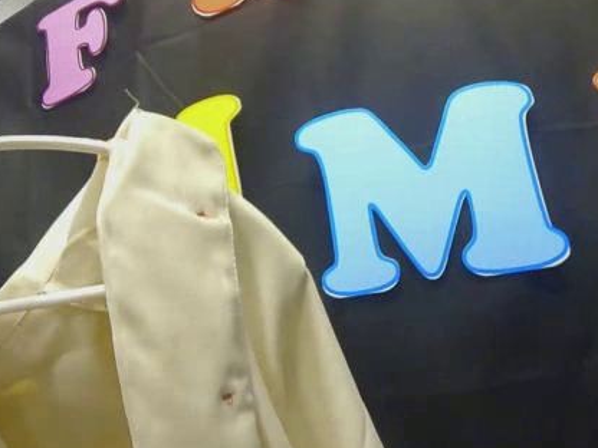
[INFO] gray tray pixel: not in frame
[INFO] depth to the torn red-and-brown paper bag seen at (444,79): torn red-and-brown paper bag not found
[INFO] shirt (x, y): (197,378)
